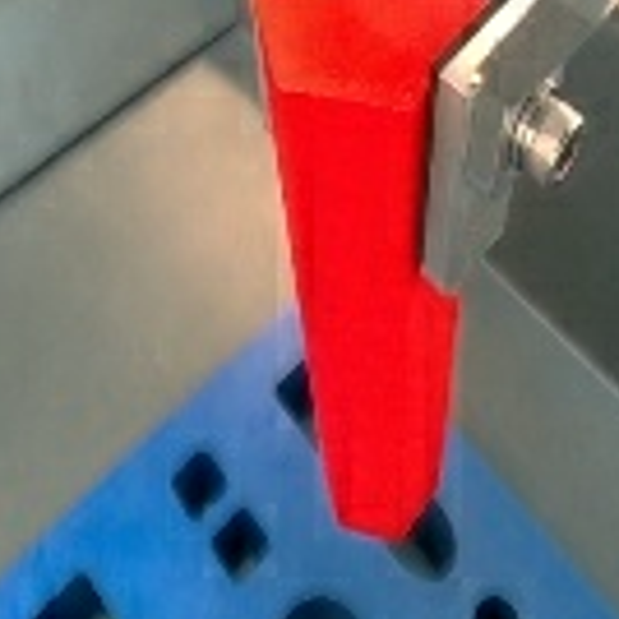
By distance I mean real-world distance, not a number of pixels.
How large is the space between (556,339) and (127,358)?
27.2cm

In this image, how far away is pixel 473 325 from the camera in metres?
0.46

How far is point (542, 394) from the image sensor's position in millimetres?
438

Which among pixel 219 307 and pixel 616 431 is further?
pixel 219 307

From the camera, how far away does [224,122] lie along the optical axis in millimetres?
541

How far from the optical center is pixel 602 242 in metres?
0.41

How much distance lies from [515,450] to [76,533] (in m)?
0.24

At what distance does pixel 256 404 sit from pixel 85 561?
0.331 feet

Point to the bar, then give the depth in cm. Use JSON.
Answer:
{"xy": [362, 284], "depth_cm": 14.4}

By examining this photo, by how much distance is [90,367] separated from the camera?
44.8 cm

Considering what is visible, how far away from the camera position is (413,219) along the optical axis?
0.428ft

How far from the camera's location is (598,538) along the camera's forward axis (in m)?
0.40

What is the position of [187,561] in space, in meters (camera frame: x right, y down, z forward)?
(-0.058, 0.089, 0.342)

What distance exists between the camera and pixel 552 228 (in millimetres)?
435

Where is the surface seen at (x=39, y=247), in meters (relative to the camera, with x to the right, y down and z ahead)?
(-0.180, -0.031, 0.489)

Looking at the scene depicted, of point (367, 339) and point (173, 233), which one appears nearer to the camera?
point (367, 339)

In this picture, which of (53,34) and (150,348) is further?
(53,34)

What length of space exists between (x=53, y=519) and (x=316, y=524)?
0.16m
